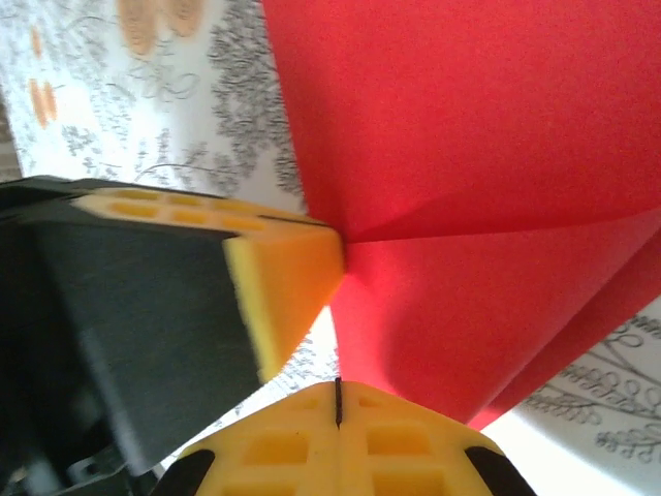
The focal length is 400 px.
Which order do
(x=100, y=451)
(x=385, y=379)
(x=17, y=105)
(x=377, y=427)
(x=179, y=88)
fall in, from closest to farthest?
(x=377, y=427)
(x=100, y=451)
(x=385, y=379)
(x=179, y=88)
(x=17, y=105)

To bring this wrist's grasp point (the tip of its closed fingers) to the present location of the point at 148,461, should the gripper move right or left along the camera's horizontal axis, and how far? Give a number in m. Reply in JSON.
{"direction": "left", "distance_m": 0.042}

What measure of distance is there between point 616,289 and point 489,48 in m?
0.049

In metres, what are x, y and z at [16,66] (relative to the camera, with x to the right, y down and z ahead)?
(-0.272, -0.155, 0.341)

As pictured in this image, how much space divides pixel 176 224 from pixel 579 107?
7.8cm

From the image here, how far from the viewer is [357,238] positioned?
10.9 centimetres

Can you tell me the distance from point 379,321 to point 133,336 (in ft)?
0.195

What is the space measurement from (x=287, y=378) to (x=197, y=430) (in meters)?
0.069

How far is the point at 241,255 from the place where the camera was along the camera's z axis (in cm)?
8.1

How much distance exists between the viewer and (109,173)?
0.792 feet

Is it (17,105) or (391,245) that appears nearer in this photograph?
(391,245)

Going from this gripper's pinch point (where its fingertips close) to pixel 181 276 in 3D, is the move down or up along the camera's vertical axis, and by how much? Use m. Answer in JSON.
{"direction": "up", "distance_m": 0.030}

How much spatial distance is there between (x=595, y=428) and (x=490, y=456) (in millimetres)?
34

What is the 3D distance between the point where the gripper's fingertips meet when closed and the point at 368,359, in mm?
24

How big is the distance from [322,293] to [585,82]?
71mm

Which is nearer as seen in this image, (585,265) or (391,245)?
(585,265)

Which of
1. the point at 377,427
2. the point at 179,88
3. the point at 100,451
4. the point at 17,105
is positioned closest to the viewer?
the point at 377,427

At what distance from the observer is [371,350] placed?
0.373ft

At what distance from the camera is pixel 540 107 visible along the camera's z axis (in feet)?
0.236

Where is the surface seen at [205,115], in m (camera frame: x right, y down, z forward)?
(-0.048, -0.050, 0.151)

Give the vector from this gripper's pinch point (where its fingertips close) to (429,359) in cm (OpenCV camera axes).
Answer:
(2.2, -0.8, 0.6)

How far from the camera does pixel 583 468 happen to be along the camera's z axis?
8.3cm

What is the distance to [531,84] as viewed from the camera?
0.236 feet

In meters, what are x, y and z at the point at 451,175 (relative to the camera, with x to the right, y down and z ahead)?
(0.025, -0.016, 0.087)

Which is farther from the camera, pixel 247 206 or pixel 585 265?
pixel 247 206

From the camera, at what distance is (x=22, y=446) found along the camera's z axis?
0.268ft

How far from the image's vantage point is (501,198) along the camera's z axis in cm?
8.0
